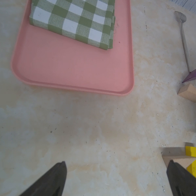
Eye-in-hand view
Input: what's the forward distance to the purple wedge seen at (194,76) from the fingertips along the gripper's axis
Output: around 23.0 centimeters
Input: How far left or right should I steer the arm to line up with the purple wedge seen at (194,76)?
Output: right: 22.3 centimeters
